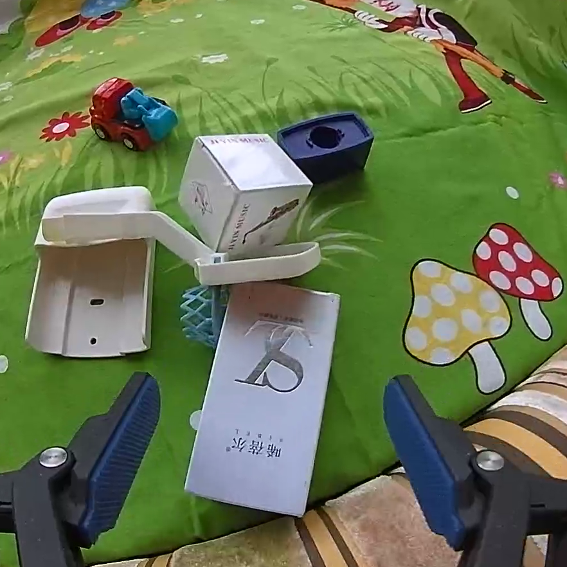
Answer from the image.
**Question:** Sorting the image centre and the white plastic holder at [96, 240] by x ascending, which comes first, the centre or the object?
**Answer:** the object

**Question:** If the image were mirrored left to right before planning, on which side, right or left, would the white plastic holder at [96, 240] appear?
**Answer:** right

